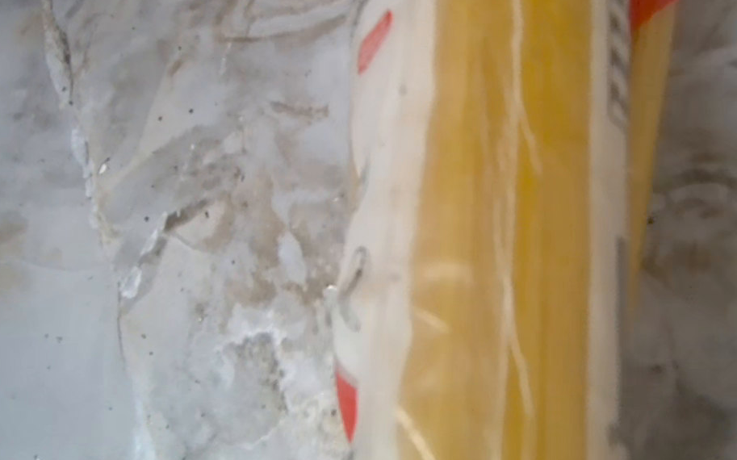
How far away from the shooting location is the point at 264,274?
0.481 ft

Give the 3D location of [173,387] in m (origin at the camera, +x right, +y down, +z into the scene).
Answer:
(-0.049, 0.039, 0.157)

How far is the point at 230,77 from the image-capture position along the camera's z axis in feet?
0.53

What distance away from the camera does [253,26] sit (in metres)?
0.16

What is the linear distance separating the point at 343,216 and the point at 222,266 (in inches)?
1.50

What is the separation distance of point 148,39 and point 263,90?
4.9 centimetres

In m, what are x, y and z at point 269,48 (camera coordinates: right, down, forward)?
(-0.025, -0.046, 0.155)

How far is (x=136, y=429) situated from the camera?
162 millimetres

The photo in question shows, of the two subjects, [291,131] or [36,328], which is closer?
[291,131]

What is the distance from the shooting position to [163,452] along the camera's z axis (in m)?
0.16

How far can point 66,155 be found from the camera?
0.19m

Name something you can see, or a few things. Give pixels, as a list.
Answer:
- red spaghetti pack (496, 159)

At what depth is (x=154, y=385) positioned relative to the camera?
16.0 centimetres

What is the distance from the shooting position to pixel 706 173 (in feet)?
0.31

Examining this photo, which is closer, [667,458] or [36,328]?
[667,458]

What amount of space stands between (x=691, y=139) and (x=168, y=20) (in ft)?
0.49

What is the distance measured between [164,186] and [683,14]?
141mm

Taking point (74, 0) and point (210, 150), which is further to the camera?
point (74, 0)
